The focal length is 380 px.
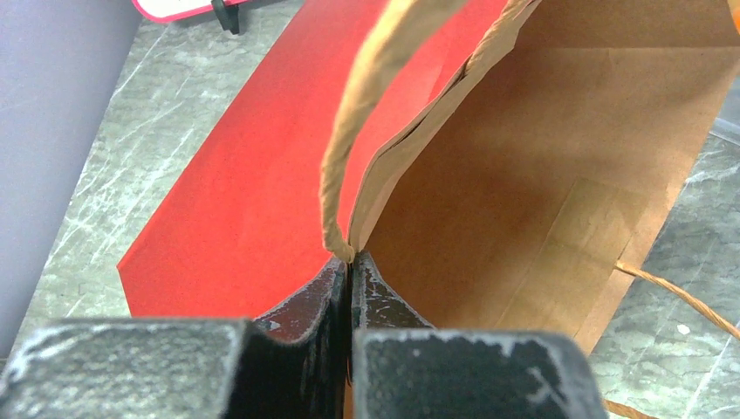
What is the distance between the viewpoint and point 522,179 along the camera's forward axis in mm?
235

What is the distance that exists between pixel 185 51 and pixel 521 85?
40.1 centimetres

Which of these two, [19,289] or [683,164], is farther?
[19,289]

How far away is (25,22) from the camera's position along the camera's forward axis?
383 mm

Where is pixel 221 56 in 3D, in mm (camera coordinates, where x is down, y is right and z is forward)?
(-182, -173, 439)

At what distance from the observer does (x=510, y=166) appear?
0.24 metres

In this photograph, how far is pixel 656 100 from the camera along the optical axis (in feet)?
0.64

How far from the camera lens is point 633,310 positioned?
29.5 centimetres

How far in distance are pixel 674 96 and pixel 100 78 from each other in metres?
0.57

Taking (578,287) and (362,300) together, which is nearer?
(362,300)

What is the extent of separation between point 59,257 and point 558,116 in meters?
0.52

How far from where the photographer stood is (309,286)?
0.340 feet

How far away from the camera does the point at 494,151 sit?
9.53 inches

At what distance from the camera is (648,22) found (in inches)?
7.20

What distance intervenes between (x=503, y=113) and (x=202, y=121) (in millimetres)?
332

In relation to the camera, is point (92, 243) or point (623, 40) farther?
point (92, 243)

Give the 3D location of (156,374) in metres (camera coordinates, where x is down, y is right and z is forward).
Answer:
(0.014, -0.018, 0.031)
